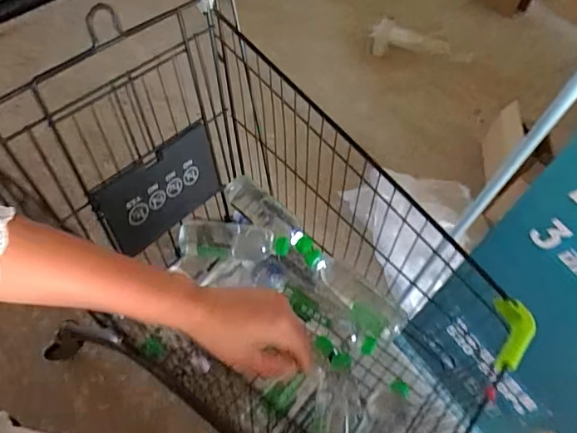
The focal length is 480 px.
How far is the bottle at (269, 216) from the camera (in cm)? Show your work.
Edges: (228, 184), (301, 241)
Actual size ≈ 17.4 cm
Size in pixels = √((301 - 228)² + (241 - 184)²) = 93 px
Depth = focal length · actual size / size in pixels = 480 · 17.4 / 93 = 89.8 cm
